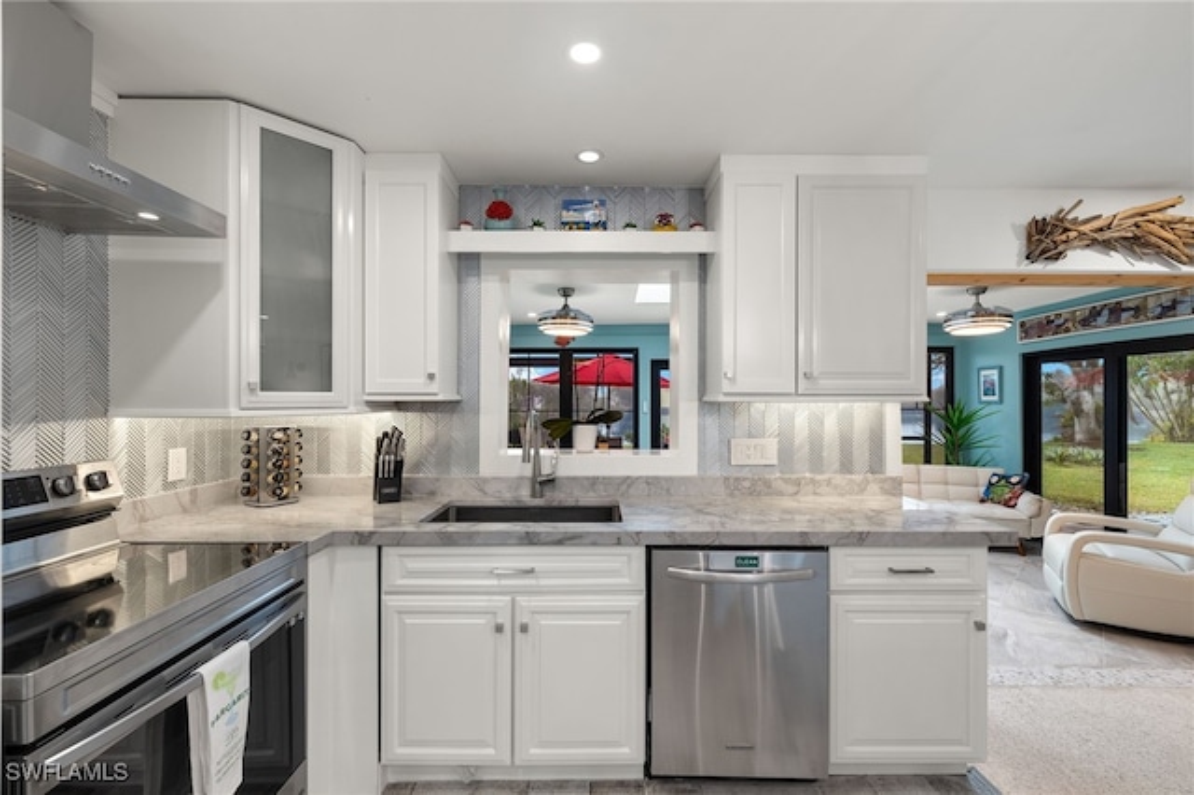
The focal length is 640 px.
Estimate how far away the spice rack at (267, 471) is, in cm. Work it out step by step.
Edge pixels: (270, 426), (270, 506)
True size ≈ 31.4 cm
Size in pixels = 506 − 426 = 80 px
Depth = focal length × true size / size in pixels = 640 × 31.4 / 80 = 251.2 cm
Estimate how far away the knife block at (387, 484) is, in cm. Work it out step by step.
Edge pixels: (390, 460), (388, 503)
True size ≈ 17.4 cm
Size in pixels = √((390 − 388)² + (503 − 460)²) = 43 px
Depth = focal length × true size / size in pixels = 640 × 17.4 / 43 = 259.0 cm
